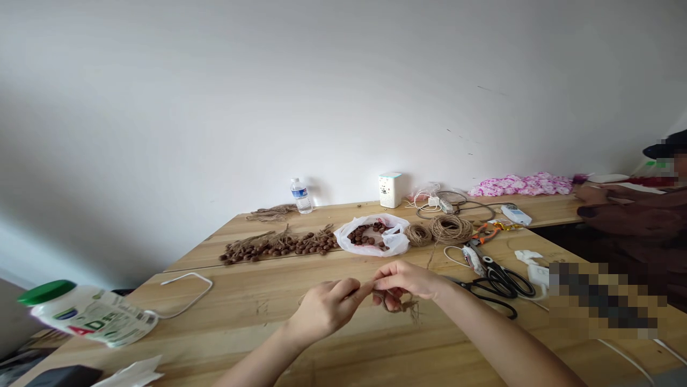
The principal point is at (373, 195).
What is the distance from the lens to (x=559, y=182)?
1011 millimetres

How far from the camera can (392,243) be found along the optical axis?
52.1 cm

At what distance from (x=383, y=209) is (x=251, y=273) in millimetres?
568

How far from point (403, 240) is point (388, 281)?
26.9 centimetres

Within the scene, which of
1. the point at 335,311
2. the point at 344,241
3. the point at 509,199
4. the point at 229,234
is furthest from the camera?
the point at 509,199

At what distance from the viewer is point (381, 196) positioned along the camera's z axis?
0.84m

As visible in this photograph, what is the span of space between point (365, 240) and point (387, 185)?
0.34 meters

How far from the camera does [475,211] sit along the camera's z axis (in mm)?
801

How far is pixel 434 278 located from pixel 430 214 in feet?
1.76

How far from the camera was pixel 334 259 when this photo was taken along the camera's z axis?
1.761 feet

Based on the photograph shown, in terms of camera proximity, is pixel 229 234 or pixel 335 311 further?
pixel 229 234

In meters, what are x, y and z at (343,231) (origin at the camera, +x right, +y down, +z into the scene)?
(-0.093, 0.148, 0.533)

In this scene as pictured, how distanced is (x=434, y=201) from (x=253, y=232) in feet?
2.64

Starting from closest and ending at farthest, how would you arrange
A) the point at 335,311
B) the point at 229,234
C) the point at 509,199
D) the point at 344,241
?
1. the point at 335,311
2. the point at 344,241
3. the point at 229,234
4. the point at 509,199

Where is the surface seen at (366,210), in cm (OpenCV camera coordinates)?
(-3.4, 9.6, 84.5)

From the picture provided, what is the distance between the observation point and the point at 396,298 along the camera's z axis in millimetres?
278

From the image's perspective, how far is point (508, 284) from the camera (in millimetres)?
409

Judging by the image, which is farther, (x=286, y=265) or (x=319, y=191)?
(x=319, y=191)

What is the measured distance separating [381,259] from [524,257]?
1.310 ft

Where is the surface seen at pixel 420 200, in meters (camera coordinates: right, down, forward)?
(0.246, 0.033, 0.901)

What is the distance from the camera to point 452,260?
0.50 meters

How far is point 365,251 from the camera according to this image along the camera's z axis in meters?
0.49

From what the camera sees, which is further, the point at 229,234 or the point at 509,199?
the point at 509,199
